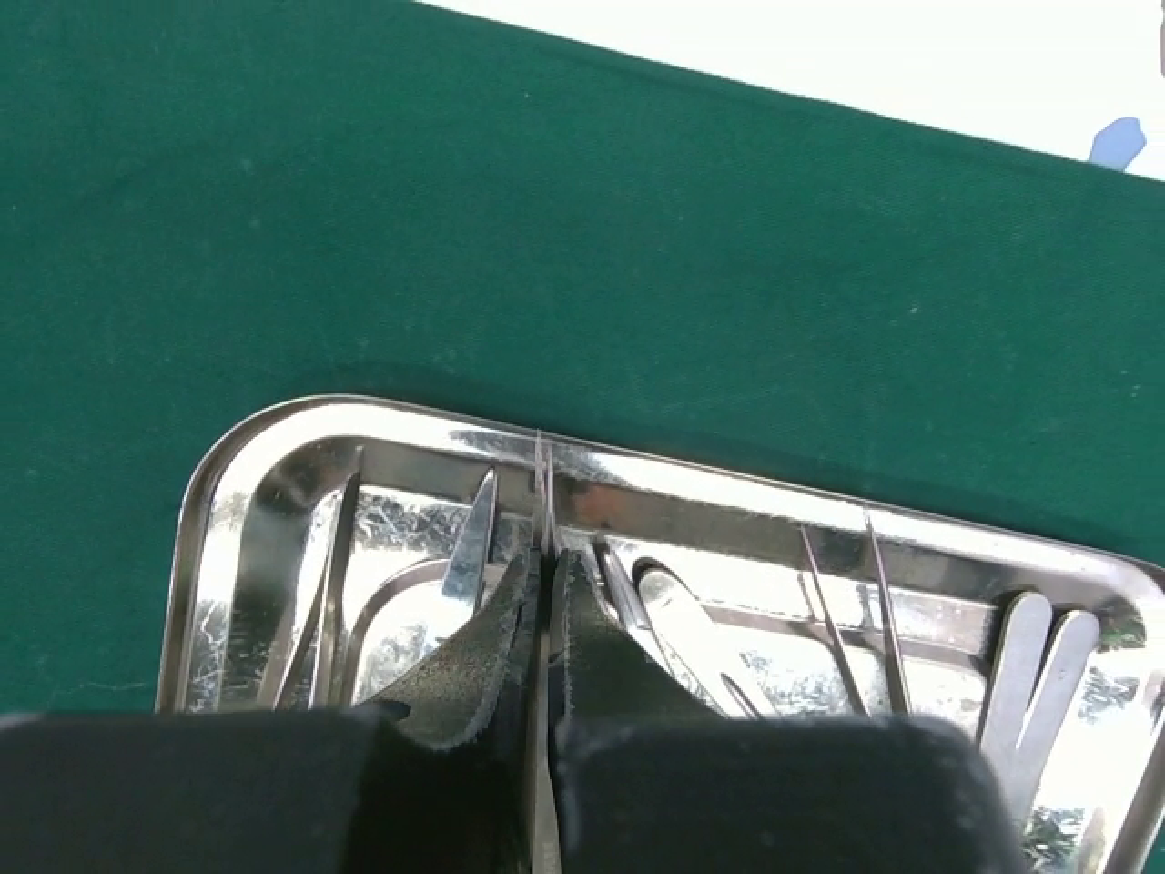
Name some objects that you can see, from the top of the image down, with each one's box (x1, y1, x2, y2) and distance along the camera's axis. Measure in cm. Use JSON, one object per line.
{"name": "green cloth", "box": [0, 0, 1165, 710], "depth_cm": 14.5}
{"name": "silver metal tray", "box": [157, 397, 1165, 874], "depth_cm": 15.6}

